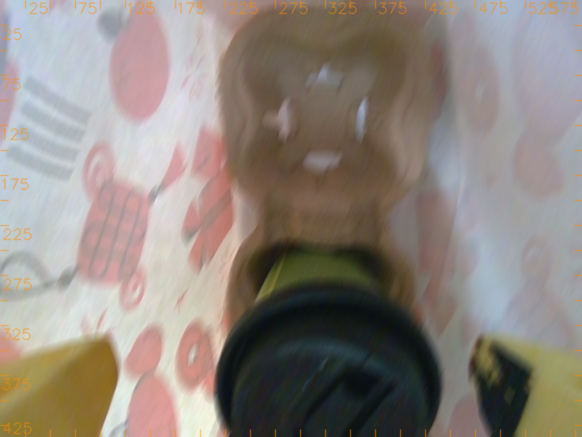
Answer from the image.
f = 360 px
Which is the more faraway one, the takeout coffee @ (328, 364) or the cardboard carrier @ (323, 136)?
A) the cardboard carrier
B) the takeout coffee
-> A) the cardboard carrier
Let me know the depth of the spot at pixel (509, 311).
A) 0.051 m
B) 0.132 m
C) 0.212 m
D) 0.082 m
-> B) 0.132 m
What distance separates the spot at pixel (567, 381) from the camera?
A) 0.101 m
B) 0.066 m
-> B) 0.066 m
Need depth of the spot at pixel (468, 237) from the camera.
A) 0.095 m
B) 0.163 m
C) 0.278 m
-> B) 0.163 m
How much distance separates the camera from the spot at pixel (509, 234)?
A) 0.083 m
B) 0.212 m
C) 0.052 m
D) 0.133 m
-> D) 0.133 m
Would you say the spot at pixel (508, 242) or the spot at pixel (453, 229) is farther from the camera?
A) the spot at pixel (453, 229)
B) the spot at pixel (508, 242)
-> A) the spot at pixel (453, 229)
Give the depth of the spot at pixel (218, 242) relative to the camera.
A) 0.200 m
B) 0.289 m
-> A) 0.200 m
